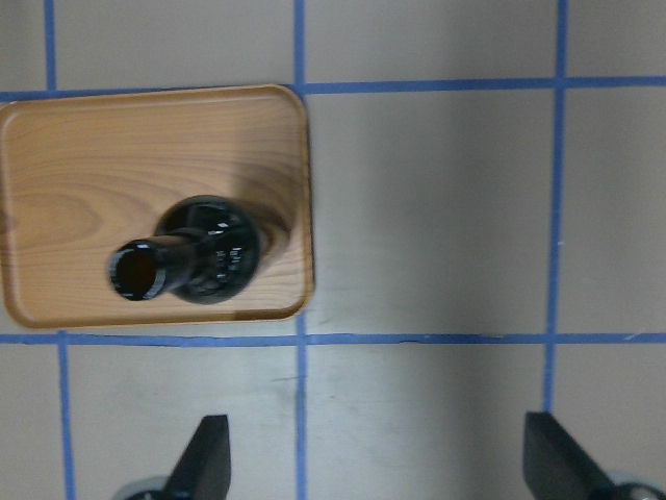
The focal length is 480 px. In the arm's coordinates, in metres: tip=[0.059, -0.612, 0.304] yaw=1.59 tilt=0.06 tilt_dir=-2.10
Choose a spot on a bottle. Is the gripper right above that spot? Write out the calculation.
Bottle: at (202, 255)
Spot straight below the gripper: (365, 286)
Error right in the picture ≈ -0.094 m
Error up in the picture ≈ 0.047 m
Picture right, in the arm's axes = (cos(yaw), sin(yaw)) = (cos(1.59), sin(1.59)) = (-0.019, 1.000)
Picture up, in the arm's axes = (-sin(yaw), cos(yaw)) = (-1.000, -0.019)
Move = error right * picture right + error up * picture up = -0.094 * (-0.019, 1.000) + 0.047 * (-1.000, -0.019) = (-0.045, -0.095) m
Target = tip + move = (0.059, -0.612) + (-0.045, -0.095) = (0.014, -0.707) m
Length of the move = sqrt((-0.045)^2 + (-0.095)^2) = 0.105 m
Lined up (within 0.02 m)? 0.105 >= 0.02, so no
